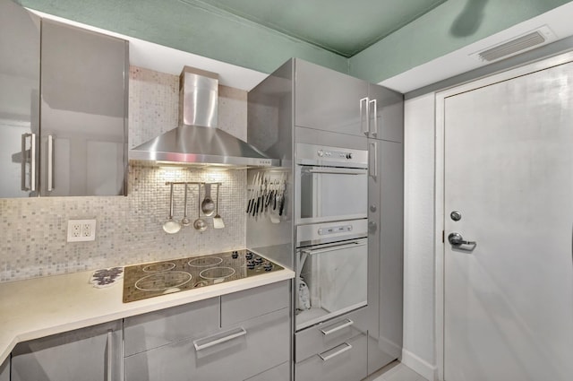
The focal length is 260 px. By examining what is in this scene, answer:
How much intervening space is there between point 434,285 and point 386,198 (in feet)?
2.34

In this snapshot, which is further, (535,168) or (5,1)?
(535,168)

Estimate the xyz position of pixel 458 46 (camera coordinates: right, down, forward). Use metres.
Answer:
(0.96, -0.81, 1.44)

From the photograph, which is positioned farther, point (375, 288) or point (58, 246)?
point (375, 288)

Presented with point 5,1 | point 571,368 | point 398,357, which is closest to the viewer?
point 5,1

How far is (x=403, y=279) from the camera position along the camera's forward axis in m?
2.07

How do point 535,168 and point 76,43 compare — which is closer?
point 76,43

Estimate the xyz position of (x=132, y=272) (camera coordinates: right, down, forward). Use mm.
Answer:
(-865, 464, 1448)

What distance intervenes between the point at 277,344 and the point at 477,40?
1.95 meters

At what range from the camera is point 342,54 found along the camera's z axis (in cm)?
219

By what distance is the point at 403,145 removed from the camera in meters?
2.06

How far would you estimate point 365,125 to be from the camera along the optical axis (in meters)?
1.81

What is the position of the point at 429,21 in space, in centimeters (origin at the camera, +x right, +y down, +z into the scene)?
(88, -104, 159)

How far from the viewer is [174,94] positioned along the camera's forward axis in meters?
1.74

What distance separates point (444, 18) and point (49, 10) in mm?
2059

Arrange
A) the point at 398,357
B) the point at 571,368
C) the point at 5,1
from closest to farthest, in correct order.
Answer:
the point at 5,1
the point at 571,368
the point at 398,357

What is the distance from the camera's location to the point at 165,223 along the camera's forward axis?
5.54 ft

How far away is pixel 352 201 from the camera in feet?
5.71

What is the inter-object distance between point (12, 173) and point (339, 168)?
160 cm

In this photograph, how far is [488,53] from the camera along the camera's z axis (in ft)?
4.83

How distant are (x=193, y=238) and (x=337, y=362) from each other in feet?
4.13

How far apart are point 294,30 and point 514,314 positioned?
229cm

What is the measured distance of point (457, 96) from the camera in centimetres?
176
